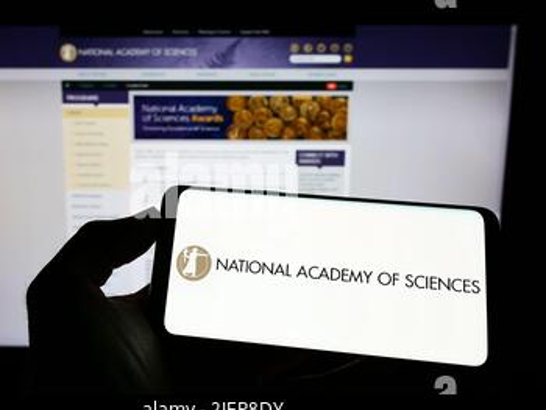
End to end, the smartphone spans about 15.3 cm.
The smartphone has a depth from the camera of 40.1 cm.
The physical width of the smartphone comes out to 7.1 cm.
